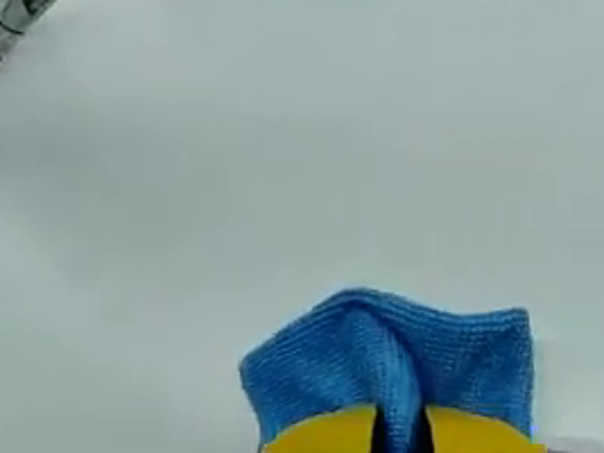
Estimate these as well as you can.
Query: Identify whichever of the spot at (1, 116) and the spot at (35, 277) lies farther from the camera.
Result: The spot at (1, 116).
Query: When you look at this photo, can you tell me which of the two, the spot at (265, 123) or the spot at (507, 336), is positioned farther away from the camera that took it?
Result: Probably the spot at (265, 123).
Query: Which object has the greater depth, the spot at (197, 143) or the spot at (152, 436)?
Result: Looks like the spot at (197, 143).
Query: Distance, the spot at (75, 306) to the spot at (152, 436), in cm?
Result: My estimate is 8.2 centimetres.
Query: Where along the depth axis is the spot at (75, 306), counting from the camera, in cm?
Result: Roughly 21.2 centimetres from the viewpoint.
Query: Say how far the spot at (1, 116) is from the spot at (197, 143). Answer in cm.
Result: About 29.3 centimetres.
